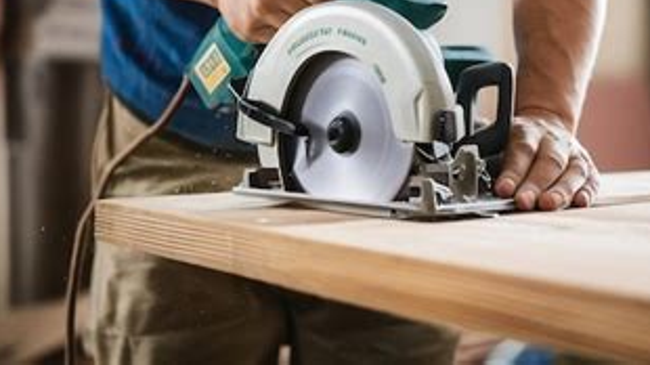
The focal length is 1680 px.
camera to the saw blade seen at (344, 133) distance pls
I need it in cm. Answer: 159.2 cm.
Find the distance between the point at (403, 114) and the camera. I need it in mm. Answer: 1524 mm.
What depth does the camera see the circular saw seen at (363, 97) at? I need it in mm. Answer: 1582 mm.
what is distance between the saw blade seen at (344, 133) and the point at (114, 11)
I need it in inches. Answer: 21.7 in.
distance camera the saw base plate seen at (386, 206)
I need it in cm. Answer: 153.9 cm.
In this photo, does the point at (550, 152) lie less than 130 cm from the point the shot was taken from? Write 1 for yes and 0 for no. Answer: 0
